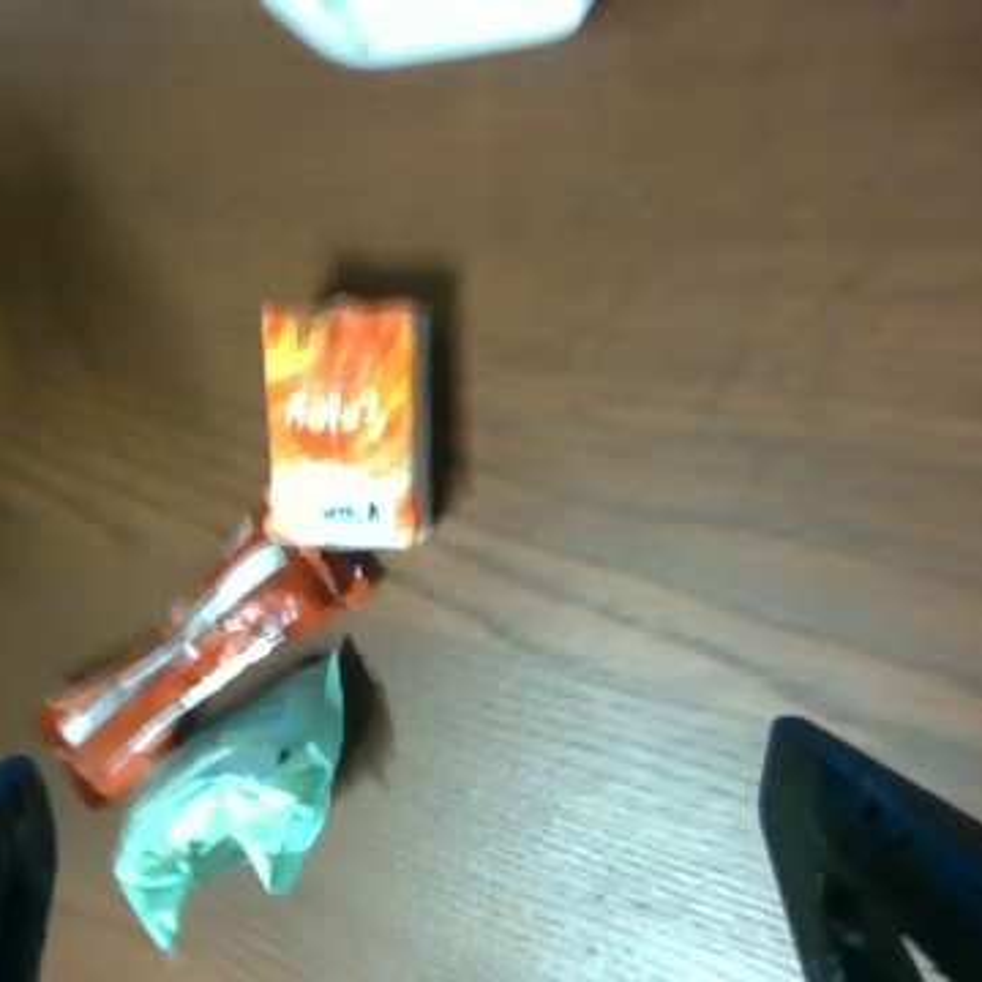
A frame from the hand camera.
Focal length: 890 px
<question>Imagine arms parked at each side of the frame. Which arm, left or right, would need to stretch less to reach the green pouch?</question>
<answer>left</answer>
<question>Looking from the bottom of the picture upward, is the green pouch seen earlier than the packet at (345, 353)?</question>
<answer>yes</answer>
